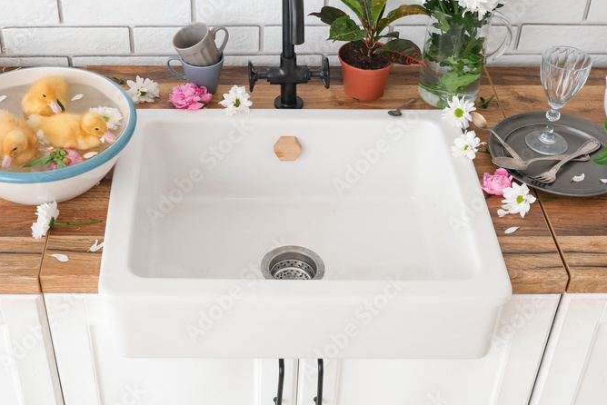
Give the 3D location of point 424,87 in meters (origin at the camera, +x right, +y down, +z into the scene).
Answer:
(0.24, -0.23, 1.41)

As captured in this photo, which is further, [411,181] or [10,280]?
[411,181]

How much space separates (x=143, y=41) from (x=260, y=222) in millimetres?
475

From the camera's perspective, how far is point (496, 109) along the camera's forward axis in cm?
144

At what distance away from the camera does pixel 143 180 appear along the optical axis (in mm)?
1284

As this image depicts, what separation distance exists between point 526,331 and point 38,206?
0.82 m

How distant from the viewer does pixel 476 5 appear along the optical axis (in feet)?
4.06

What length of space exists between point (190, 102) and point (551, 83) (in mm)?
668

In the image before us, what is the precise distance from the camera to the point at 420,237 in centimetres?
136

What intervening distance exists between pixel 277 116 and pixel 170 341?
497 millimetres

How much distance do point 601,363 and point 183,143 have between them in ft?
2.77

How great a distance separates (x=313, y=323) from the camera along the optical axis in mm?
1060

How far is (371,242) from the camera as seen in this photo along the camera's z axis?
53.2 inches

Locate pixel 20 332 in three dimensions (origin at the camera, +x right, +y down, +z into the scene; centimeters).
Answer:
(-45, 21, 113)

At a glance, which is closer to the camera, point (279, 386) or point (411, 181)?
point (279, 386)

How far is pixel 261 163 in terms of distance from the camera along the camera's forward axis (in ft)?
4.62

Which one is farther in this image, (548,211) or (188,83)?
(188,83)

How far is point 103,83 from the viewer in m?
1.28

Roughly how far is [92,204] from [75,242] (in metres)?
0.09

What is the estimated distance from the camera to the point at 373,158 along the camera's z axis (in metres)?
1.41

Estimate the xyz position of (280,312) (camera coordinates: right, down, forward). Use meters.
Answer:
(-0.03, 0.16, 1.04)
